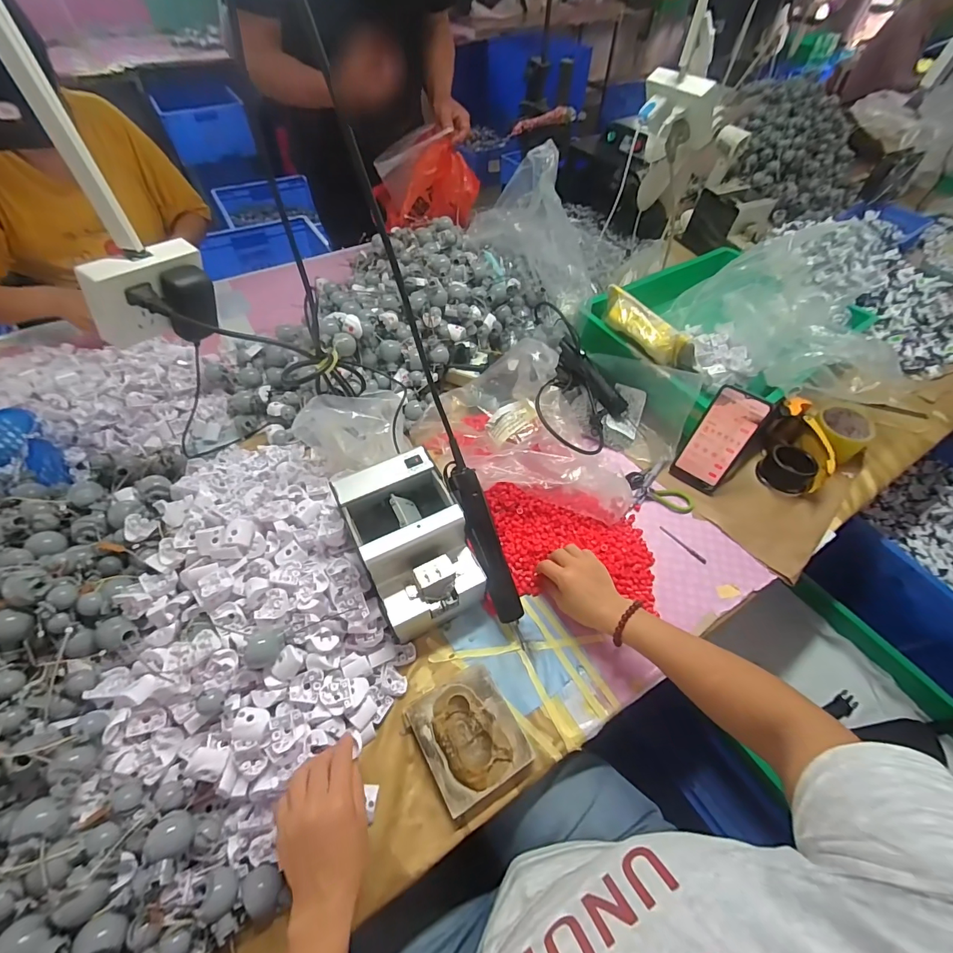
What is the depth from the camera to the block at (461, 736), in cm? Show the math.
Opposite edges: (436, 687), (499, 798)
Physical span across the line of sight: about 14.4 cm
Apparent span = sqrt((499 - 436)^2 + (798 - 687)^2) = 128 px
Focal length: about 430 px
Depth = focal length * physical span / apparent span = 430 * 14.4 / 128 = 48.4 cm
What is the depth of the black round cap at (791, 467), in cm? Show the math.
Opposite edges: (755, 470), (819, 470)
Physical span across the line of sight: about 10.4 cm
Apparent span = 819 - 755 = 64 px
Depth = focal length * physical span / apparent span = 430 * 10.4 / 64 = 69.9 cm
